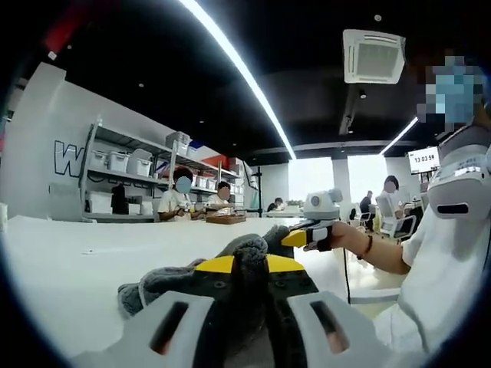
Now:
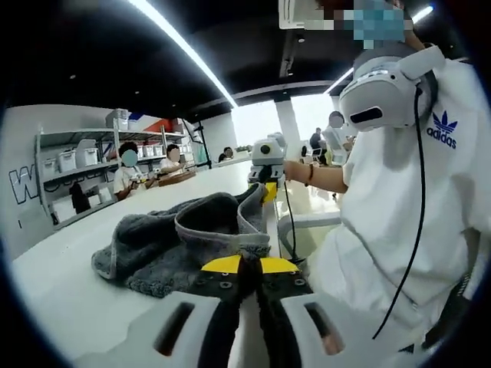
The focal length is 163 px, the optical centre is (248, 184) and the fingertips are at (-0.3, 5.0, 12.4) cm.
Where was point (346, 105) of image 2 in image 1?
[435, 195]
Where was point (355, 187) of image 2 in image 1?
[418, 270]
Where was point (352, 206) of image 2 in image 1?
[413, 291]
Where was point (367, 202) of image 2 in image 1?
[429, 288]
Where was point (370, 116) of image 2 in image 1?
[456, 210]
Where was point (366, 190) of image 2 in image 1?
[430, 276]
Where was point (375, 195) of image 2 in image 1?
[438, 283]
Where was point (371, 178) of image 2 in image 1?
[436, 264]
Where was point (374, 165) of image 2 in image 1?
[440, 252]
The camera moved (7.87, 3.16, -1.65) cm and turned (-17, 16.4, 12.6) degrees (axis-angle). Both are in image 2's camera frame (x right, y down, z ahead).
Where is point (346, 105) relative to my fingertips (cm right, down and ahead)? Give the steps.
Match in image 1: (435, 195)
Lens distortion: too large to triangulate
Estimated depth ≈ 18.1 cm
Right of the camera ≈ 14.0 cm
Down from the camera ≈ -11.3 cm
Offset = (right, down, depth) - fingertips = (14.0, -11.3, 18.1) - (-0.3, 5.0, 12.4) = (14.3, -16.3, 5.7) cm
Between the fingers? no
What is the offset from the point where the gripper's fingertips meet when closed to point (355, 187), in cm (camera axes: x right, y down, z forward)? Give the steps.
Match in image 1: (418, 270)
Lens distortion: too large to triangulate
Estimated depth ≈ 26.1 cm
Right of the camera ≈ 20.4 cm
Down from the camera ≈ 0.6 cm
Offset = (right, down, depth) - fingertips = (20.4, 0.6, 26.1) - (-0.3, 5.0, 12.4) = (20.7, -4.4, 13.7) cm
Between the fingers? no
